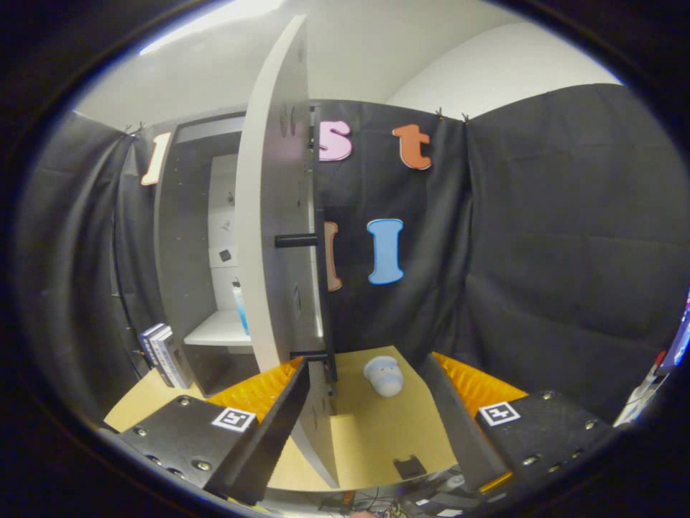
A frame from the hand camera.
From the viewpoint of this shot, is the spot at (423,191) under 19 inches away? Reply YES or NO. NO
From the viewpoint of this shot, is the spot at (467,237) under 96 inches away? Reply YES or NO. YES
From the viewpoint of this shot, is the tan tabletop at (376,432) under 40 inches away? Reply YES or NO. YES
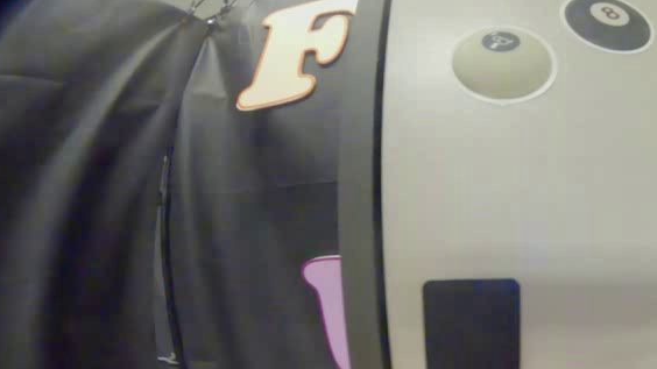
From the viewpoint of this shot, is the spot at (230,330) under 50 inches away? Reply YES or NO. YES
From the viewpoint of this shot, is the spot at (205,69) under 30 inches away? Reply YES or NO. NO
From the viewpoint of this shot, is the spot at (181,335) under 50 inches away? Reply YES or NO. YES
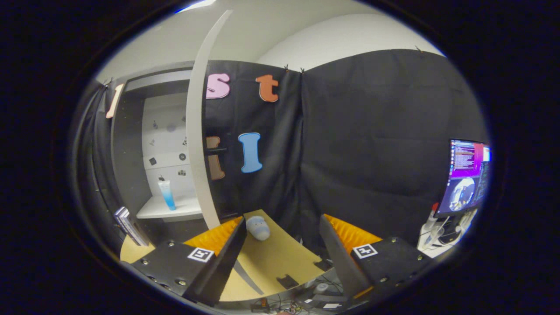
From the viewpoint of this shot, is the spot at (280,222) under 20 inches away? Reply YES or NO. NO
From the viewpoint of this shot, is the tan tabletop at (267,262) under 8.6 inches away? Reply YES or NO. NO
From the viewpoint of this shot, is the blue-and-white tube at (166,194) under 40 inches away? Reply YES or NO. YES
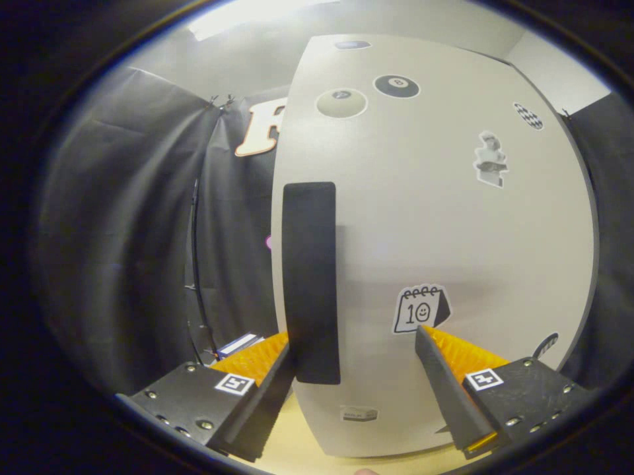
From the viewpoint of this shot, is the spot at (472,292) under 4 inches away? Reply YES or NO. NO
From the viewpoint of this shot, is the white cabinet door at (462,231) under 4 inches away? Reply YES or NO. NO
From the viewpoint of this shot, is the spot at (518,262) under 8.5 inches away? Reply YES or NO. YES
